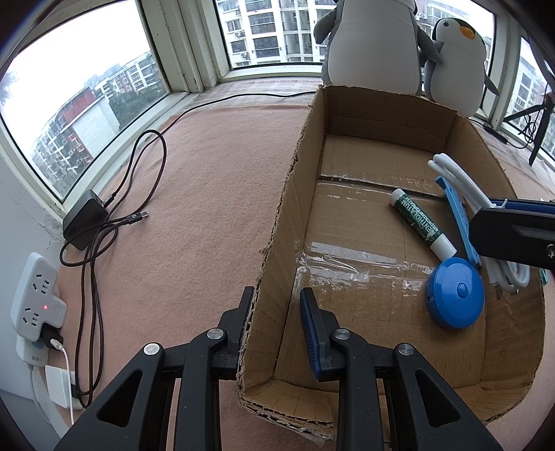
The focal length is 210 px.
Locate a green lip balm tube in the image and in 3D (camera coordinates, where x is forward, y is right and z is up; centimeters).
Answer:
(420, 222), at (13.6, 10.7, 1.1)

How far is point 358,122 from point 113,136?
1.377 ft

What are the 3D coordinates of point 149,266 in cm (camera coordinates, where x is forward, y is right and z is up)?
(16.6, -11.6, -2.7)

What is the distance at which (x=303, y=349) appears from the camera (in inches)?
4.52

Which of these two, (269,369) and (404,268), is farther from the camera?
(404,268)

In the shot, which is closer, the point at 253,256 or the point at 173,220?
the point at 253,256

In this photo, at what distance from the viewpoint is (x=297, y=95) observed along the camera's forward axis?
314 millimetres

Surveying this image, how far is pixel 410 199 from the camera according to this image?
0.481 ft

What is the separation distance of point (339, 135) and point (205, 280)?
8.04 inches

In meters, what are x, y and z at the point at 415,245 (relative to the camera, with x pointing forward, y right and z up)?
(0.140, 0.105, -0.007)

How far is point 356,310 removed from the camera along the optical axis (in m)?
0.123

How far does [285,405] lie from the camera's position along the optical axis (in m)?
0.063

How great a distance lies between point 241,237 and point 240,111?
0.788ft

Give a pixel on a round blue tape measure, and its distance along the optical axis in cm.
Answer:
(454, 298), 9.7 cm

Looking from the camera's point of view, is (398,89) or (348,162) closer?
(348,162)

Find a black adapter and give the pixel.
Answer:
(85, 222)

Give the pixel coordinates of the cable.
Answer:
[508,277]

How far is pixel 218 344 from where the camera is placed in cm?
7.1

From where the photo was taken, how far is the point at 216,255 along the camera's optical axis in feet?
0.534

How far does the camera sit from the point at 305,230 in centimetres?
15.7
